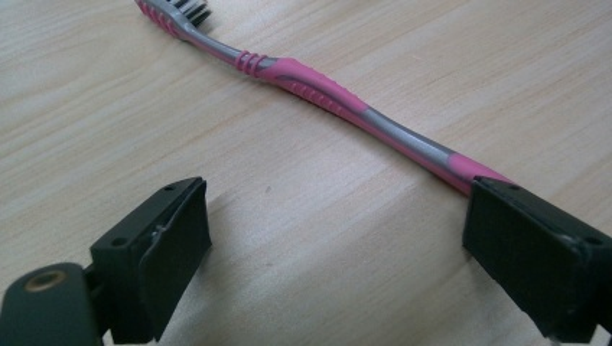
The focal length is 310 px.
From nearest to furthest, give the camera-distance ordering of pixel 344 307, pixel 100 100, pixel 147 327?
pixel 147 327 → pixel 344 307 → pixel 100 100

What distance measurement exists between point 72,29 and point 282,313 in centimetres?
14.4

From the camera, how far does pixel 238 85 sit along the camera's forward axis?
4.84 inches

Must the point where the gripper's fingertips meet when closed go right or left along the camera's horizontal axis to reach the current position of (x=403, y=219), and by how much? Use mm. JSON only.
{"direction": "right", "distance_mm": 23}

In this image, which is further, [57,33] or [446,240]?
[57,33]

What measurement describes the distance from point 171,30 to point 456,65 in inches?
4.61

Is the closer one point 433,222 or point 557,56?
point 433,222

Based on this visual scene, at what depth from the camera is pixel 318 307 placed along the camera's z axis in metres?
0.096

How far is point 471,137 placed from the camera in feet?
0.380

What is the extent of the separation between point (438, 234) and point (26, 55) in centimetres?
17.4

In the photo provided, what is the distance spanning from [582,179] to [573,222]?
0.064m

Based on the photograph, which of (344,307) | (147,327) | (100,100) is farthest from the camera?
(100,100)

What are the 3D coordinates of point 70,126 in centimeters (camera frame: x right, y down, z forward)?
(-8.9, -1.8, 11.6)

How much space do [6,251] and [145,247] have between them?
0.076 meters

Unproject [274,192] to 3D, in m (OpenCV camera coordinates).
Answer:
(-0.011, 0.007, 0.108)

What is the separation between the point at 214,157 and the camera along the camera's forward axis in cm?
11.2

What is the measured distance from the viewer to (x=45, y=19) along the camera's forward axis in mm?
134

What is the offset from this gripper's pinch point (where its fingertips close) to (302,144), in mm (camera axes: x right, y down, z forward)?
(-11, -18, 1)

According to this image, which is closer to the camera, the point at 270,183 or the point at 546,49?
the point at 270,183

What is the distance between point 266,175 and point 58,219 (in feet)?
0.233

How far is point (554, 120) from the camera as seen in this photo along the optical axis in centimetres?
11.8

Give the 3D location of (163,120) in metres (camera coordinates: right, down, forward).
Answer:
(-0.054, -0.020, 0.117)

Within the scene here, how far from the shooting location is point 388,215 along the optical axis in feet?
0.347

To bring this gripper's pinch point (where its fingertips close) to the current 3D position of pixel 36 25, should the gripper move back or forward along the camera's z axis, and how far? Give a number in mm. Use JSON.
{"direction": "forward", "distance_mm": 19}

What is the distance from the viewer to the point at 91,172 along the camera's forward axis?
110 millimetres

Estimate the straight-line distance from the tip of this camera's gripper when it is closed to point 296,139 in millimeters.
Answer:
24

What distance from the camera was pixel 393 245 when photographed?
4.02 inches
